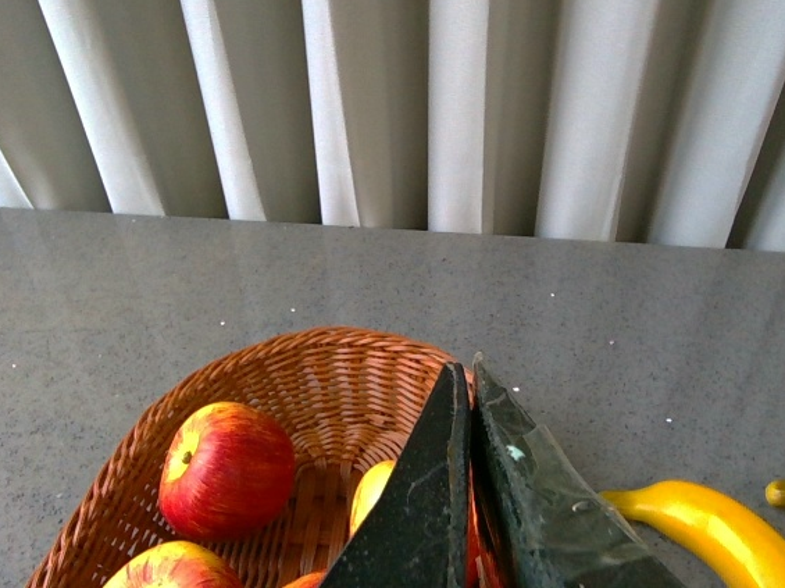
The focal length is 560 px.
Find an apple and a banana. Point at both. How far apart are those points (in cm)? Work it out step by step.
Apple: at (227, 477), depth ≈ 28.9 cm
Banana: at (702, 519), depth ≈ 32.3 cm
Difference across the image ≈ 27.0 cm
Depth difference = 32.3 - 28.9 = 3.4 cm
Distance = sqrt(difference across the image^2 + depth difference^2) = sqrt(27.0^2 + 3.4^2) = 27.2 cm
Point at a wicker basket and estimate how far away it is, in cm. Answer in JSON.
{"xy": [348, 389], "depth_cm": 40.2}
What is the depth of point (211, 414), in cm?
31.1
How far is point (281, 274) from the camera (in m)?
0.592
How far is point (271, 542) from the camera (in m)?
0.326
